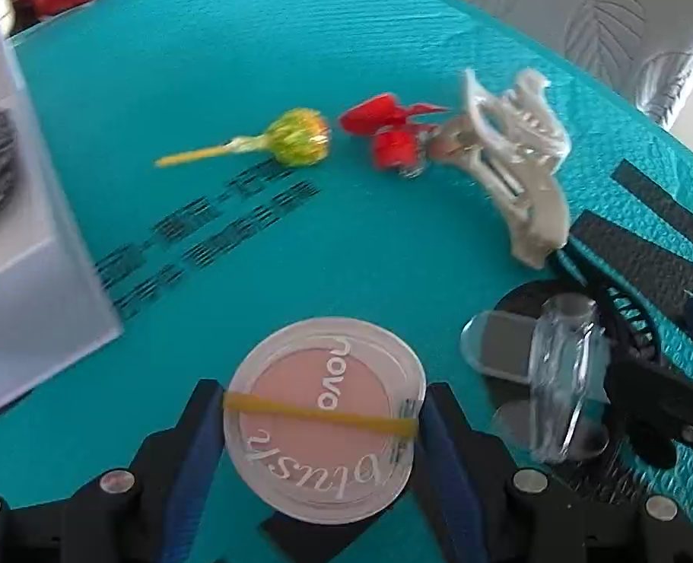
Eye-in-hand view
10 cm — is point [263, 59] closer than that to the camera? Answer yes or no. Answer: no
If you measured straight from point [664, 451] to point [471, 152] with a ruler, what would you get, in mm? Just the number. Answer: 152
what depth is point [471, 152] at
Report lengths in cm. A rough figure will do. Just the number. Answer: 20
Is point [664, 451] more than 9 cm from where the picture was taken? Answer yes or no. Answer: yes
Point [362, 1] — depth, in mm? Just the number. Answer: 310
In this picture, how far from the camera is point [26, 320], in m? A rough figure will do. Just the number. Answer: 0.12
